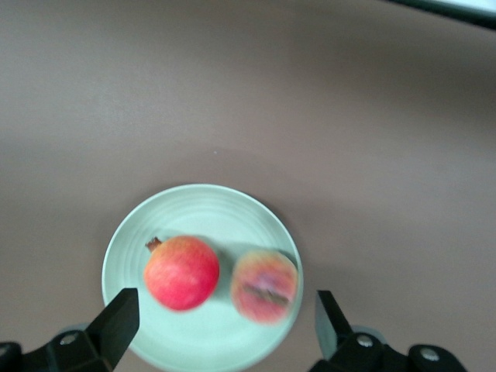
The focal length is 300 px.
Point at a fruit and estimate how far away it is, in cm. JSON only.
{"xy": [183, 269], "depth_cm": 29.2}
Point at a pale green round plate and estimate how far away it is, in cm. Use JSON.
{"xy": [209, 337], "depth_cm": 36.8}
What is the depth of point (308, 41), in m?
0.347
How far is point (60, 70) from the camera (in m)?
0.340
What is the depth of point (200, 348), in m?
0.365
